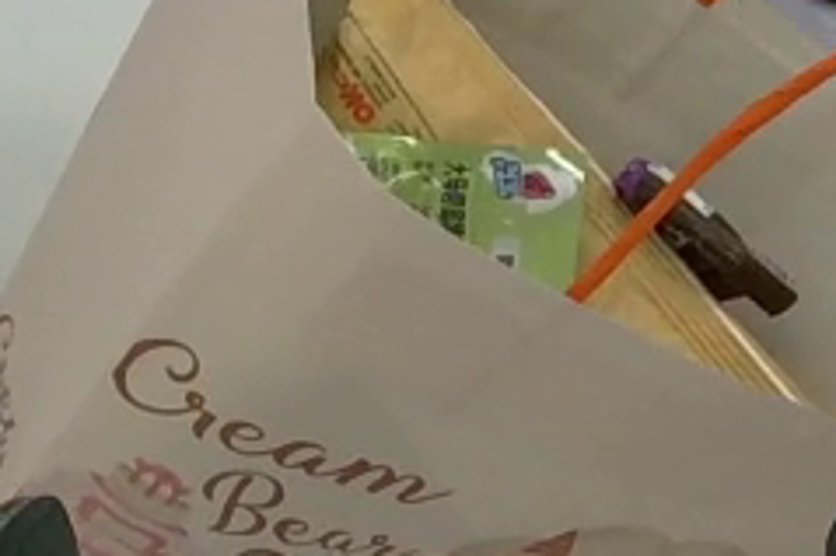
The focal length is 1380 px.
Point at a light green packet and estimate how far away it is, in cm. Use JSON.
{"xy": [505, 201], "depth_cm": 35.9}
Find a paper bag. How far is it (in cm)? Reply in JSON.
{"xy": [390, 491], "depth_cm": 34.8}
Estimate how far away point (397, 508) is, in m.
0.35
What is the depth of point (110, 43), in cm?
62.9
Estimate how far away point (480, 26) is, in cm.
40.4
